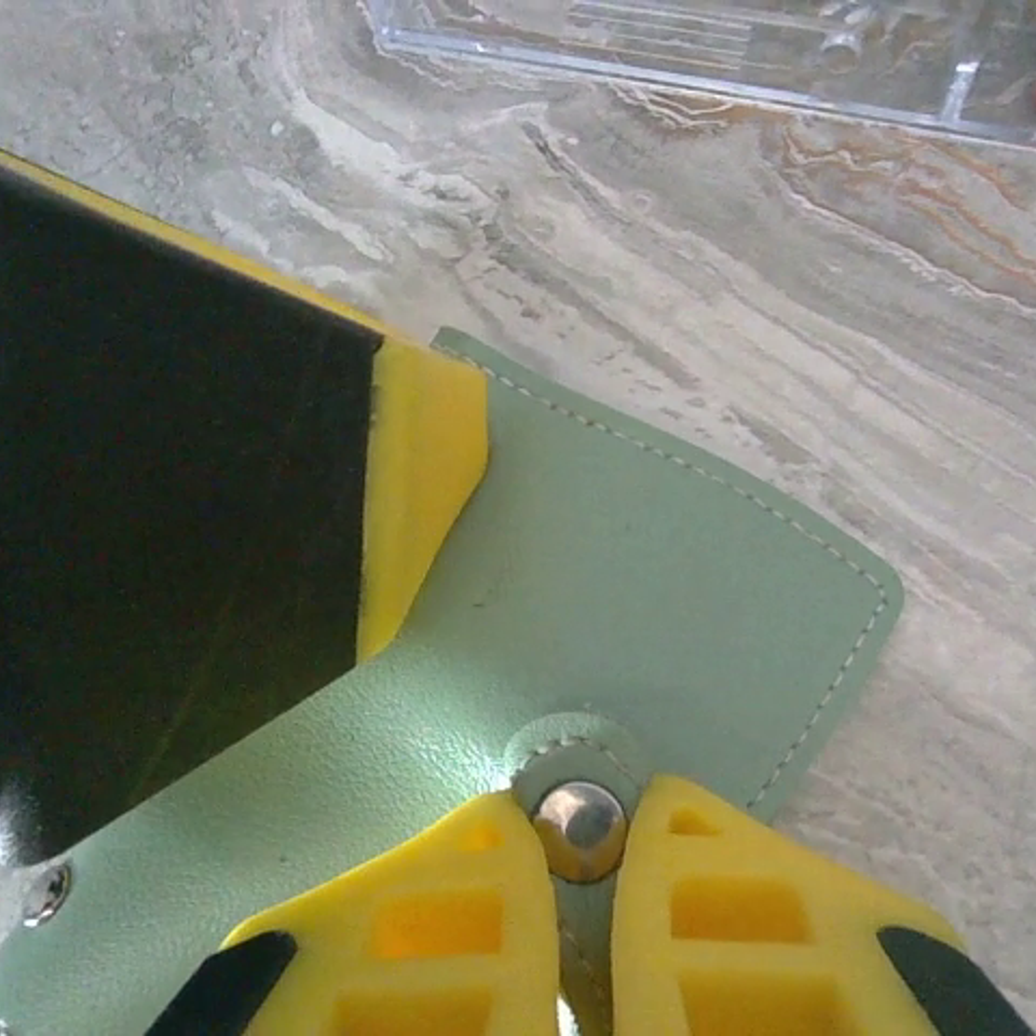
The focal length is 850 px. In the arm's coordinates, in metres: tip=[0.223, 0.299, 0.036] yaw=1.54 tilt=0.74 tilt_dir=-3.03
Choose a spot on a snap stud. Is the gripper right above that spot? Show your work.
Snap stud: pixel (579, 814)
Where the gripper would land: (605, 827)
Error right in the picture ≈ 0.000 m
Error up in the picture ≈ 0.003 m
Picture right, in the arm's axes = (cos(yaw), sin(yaw)) = (cos(1.54), sin(1.54)) = (0.031, 1.000)
Picture up, in the arm's axes = (-sin(yaw), cos(yaw)) = (-1.000, 0.031)
Move = error right × picture right + error up × picture up = 0.000 × (0.031, 1.000) + 0.003 × (-1.000, 0.031) = (-0.003, 0.000) m
New position = tip + move = (0.223, 0.299) + (-0.003, 0.000) = (0.220, 0.299) m
Distance to move = √((-0.003)² + 0.000²) = 0.003 m
Lined up (within 0.02 m)? 0.003 < 0.02, so yes
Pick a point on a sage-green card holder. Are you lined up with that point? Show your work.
Sage-green card holder: pixel (715, 573)
Where the gripper would land: (605, 827)
Error right in the picture ≈ 0.016 m
Error up in the picture ≈ 0.034 m
Picture right, in the arm's axes = (cos(yaw), sin(yaw)) = (cos(1.54), sin(1.54)) = (0.031, 1.000)
Picture up, in the arm's axes = (-sin(yaw), cos(yaw)) = (-1.000, 0.031)
Move = error right × picture right + error up × picture up = 0.016 × (0.031, 1.000) + 0.034 × (-1.000, 0.031) = (-0.034, 0.017) m
New position = tip + move = (0.223, 0.299) + (-0.034, 0.017) = (0.189, 0.316) m
Distance to move = √((-0.034)² + 0.017²) = 0.038 m
Lined up (within 0.02 m)? 0.038 ≥ 0.02, so no
